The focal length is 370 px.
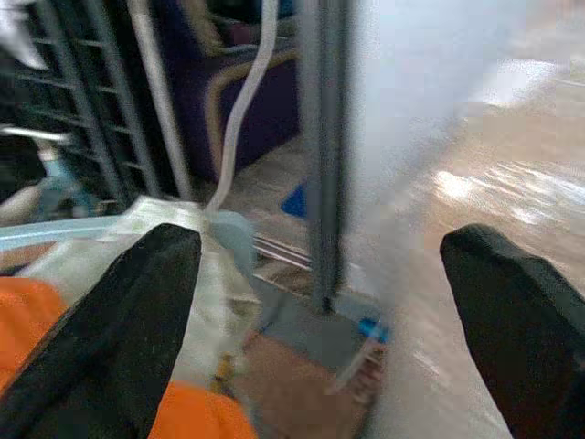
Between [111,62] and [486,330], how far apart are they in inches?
43.79

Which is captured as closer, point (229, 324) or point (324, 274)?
point (229, 324)

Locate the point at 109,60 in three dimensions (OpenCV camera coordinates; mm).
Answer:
(-484, -408, 974)

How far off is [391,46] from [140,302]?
678 millimetres

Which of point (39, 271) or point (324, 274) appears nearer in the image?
point (39, 271)

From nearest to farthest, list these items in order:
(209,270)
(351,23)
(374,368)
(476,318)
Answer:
(476,318)
(209,270)
(351,23)
(374,368)

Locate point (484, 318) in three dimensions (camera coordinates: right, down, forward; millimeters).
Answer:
(43, 23, 83)

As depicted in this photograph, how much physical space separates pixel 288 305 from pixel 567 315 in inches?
39.40

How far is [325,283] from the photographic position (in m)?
0.951

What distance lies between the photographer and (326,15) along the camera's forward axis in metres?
0.620

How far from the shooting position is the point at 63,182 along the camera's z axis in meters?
1.158

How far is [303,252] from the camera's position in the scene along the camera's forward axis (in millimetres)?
1183

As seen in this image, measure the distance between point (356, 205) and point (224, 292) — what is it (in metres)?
0.572

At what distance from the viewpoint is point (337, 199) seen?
83.2cm

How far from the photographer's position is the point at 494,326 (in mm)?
79

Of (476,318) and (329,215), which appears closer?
(476,318)

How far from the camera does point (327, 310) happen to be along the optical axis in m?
1.005

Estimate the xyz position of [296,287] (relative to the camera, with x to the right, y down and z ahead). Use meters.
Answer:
(0.012, 0.211, 1.083)

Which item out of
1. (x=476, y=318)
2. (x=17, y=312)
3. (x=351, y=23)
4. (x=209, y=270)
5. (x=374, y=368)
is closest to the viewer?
(x=476, y=318)

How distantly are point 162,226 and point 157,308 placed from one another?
0.031 m

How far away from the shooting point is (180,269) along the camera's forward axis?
3.35 inches

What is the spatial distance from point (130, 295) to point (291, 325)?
0.962m

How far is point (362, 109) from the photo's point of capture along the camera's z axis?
71.9cm
